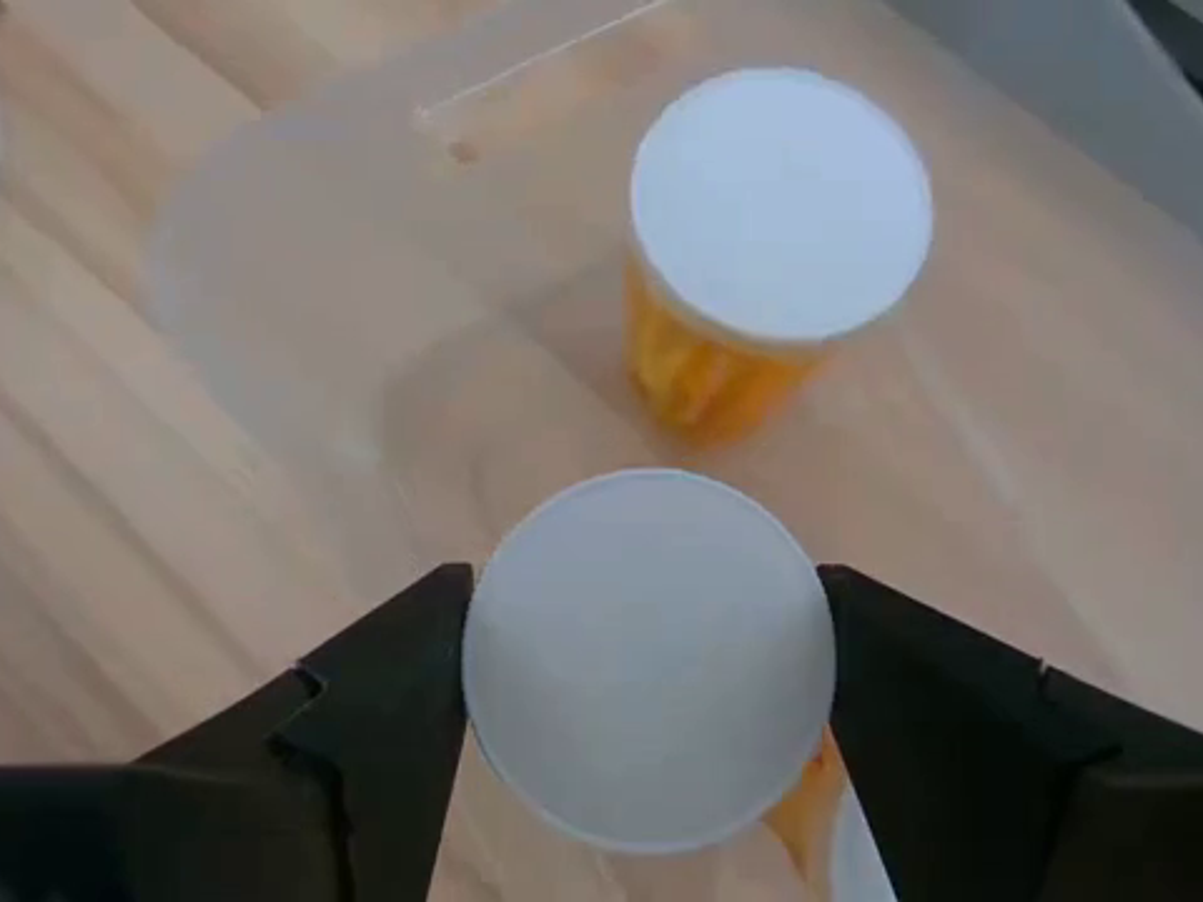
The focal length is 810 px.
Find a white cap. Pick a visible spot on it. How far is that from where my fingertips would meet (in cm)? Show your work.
Where the fingertips would meet: at (654, 594), depth ≈ 10.9 cm
White cap: at (650, 660), depth ≈ 9.3 cm
Forward = object depth - fingertip depth = 9.3 - 10.9 = -1.6 cm
Right of the fingertips ≈ -0.2 cm
Down from the fingertips ≈ 0.5 cm
Distance = sqrt(forward^2 + right^2 + down^2) = sqrt((-1.6)^2 + (-0.2)^2 + 0.5^2) = 1.7 cm
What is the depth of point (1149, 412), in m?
0.19
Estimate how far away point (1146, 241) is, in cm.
19.6
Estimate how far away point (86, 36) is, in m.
0.21
